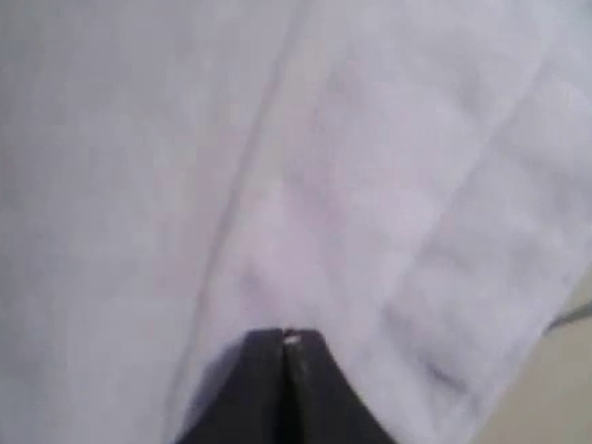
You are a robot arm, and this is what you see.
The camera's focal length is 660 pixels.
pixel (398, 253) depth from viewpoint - 11.9 cm
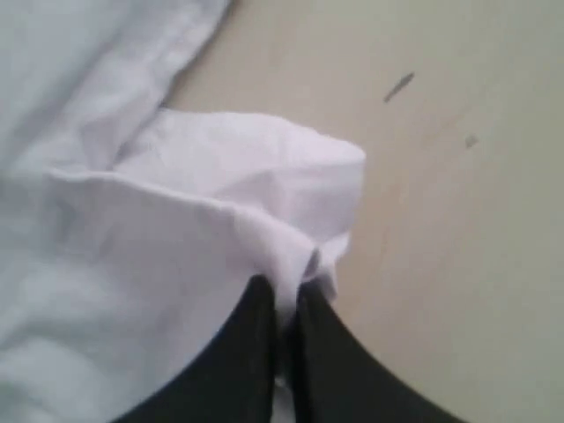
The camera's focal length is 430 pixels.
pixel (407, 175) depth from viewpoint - 15.8 cm
